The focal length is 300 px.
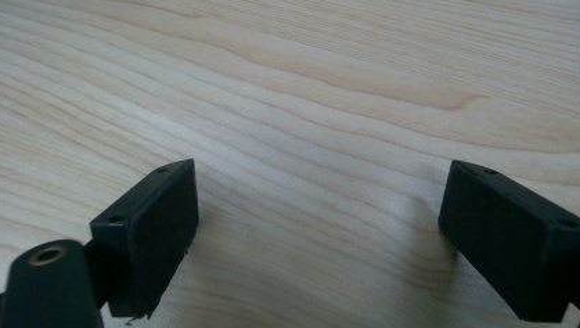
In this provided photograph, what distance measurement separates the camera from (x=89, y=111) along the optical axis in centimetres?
12.4

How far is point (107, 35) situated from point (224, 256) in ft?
0.411

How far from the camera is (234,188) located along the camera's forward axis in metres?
0.107

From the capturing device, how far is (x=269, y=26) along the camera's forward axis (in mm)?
146

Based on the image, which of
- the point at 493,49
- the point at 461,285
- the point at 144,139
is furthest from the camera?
the point at 493,49

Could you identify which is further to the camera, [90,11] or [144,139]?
[90,11]

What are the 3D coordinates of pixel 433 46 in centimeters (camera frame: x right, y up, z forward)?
(6.7, 5.5, 13.9)

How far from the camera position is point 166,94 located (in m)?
0.128

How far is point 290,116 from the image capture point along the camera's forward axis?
0.121 metres

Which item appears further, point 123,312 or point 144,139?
point 144,139

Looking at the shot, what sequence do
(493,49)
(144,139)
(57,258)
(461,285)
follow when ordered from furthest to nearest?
(493,49)
(144,139)
(461,285)
(57,258)

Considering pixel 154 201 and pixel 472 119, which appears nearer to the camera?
pixel 154 201

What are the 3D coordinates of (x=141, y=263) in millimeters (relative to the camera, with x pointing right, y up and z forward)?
(-31, -21, 62)

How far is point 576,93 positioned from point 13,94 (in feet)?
0.787

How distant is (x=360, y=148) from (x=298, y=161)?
0.96 inches

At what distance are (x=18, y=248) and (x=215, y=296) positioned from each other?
6.8 cm

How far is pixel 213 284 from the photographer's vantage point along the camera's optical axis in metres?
0.093

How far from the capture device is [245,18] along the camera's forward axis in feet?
0.490

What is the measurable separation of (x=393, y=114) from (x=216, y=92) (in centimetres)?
7.4

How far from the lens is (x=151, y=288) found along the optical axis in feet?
0.215

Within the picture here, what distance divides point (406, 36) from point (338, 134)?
66 millimetres

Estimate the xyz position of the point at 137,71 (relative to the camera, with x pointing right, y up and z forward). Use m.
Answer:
(-0.068, 0.042, 0.134)

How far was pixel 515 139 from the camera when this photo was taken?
0.116 meters
